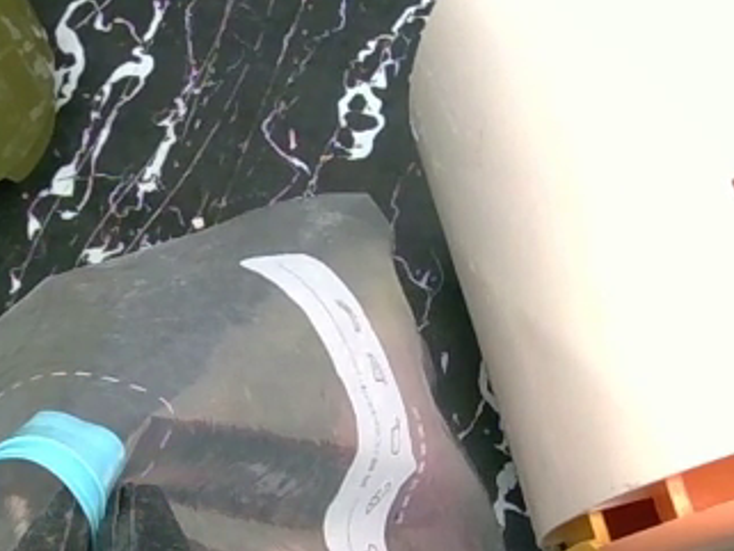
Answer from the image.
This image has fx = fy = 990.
Is the point at <85, 334> further away from the camera than the point at <655, 10>?
nope
Is it the case that the point at <193, 138> lies farther from the camera than the point at <515, 259>?
yep
closest to cam between the point at <383, 110> and the point at <712, 325>?
the point at <712, 325>
depth from camera for the point at <577, 99>
Answer in m.
approx. 0.284 m
Taking depth into account, what's the distance between the point at <383, 110> and the point at <85, 334>? Answer in m.
approx. 0.354 m
How far is the point at <712, 325> away from the point at <515, 259>? Answer in m.
approx. 0.070 m
